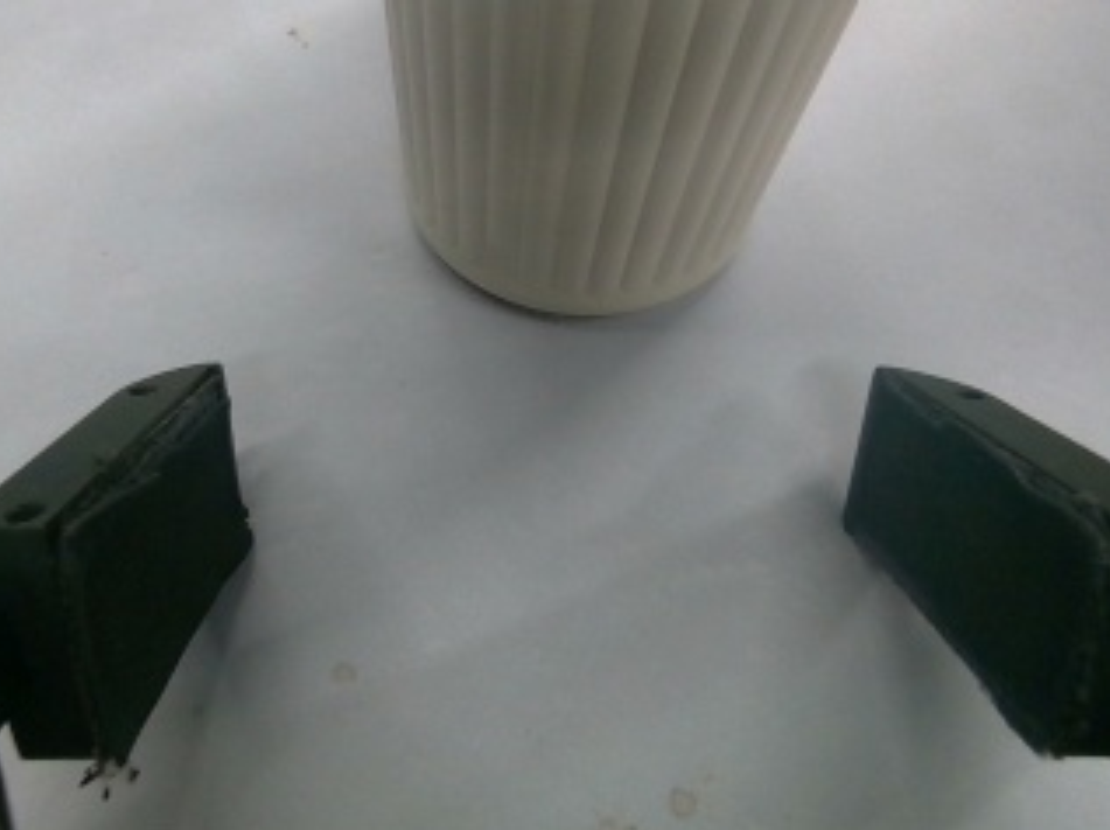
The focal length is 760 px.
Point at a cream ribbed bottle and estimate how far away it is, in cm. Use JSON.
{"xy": [604, 141], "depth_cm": 8.5}
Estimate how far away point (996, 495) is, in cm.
6.7
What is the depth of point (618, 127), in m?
0.083
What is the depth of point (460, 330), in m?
0.115
